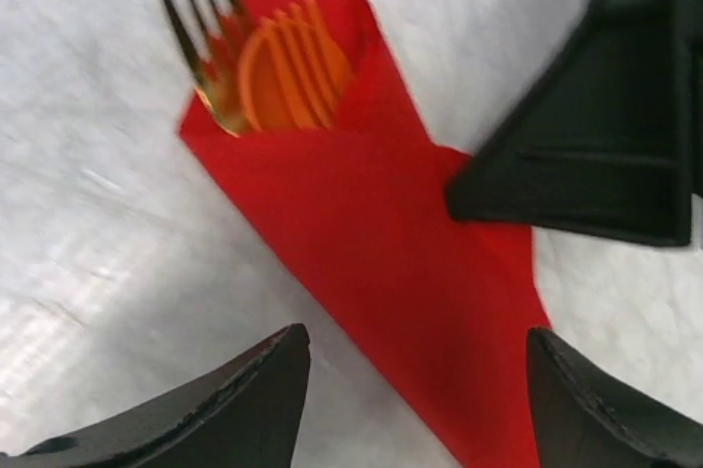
Question: is the orange utensil at (296, 76) down or up from the napkin at (433, 294) in the photo? select one
[A] down
[B] up
Answer: [B]

Question: right or left: where does the orange utensil at (296, 76) have to go to get to the napkin at (433, 294)?
[A] left
[B] right
Answer: [B]

Question: Is the orange utensil at (296, 76) more than 2 cm wide?
[A] Yes
[B] No
Answer: [A]

